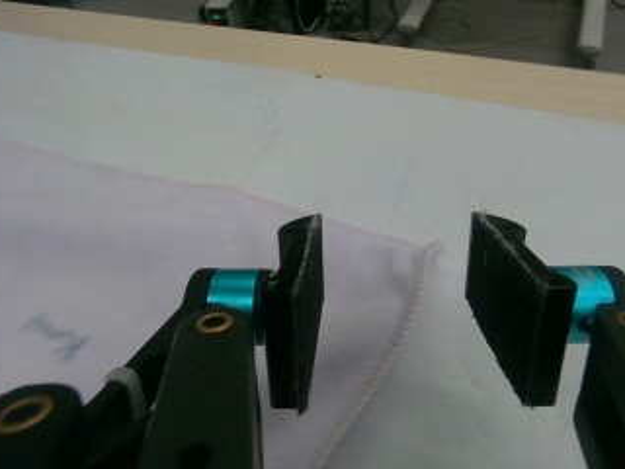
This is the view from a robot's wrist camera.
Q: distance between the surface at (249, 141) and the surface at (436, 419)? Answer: They're about 15.3 cm apart.
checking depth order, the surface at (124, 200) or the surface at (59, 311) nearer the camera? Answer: Closer: the surface at (59, 311)
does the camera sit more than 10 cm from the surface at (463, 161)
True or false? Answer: True
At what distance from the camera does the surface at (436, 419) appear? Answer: The depth is 12.4 cm.
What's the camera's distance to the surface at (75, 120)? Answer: Estimated at 24.8 cm.
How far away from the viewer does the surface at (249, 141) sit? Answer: Somewhere near 21.6 cm.
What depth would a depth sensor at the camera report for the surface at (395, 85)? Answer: The camera is 23.9 cm from the surface at (395, 85).
